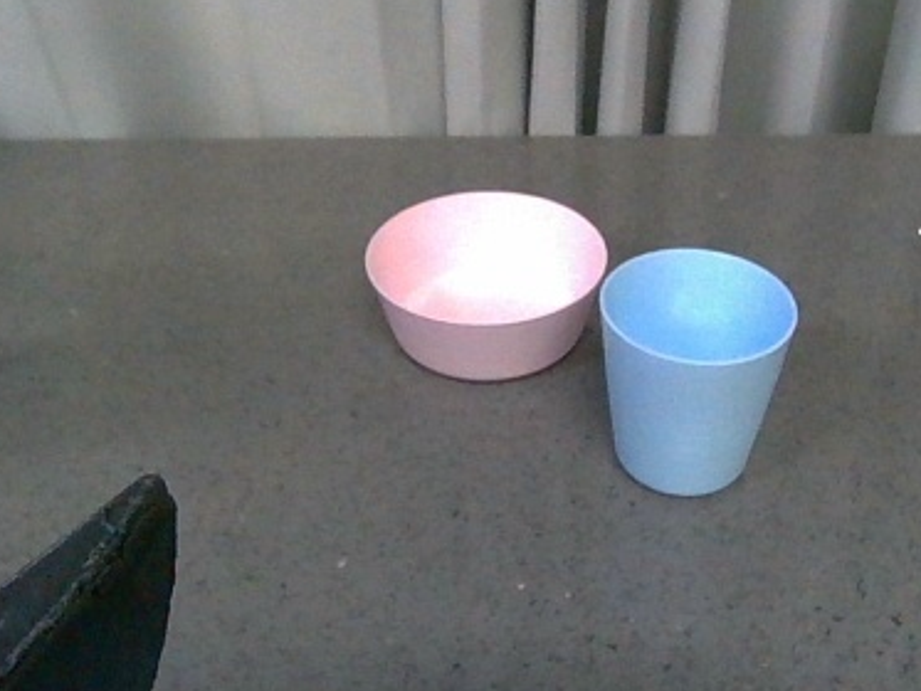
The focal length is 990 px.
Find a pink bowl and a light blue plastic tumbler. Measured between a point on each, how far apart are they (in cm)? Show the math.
Pink bowl: pixel (482, 277), depth ~ 54.1 cm
Light blue plastic tumbler: pixel (697, 322), depth ~ 42.8 cm
Difference in the image plane ~ 9.7 cm
Depth difference = 54.1 - 42.8 = 11.3 cm
Total distance = sqrt(difference in the image plane**2 + depth difference**2) = sqrt(9.7**2 + 11.3**2) = 14.9 cm
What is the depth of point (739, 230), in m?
0.599
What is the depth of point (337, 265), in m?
0.570
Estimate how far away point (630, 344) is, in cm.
37.4
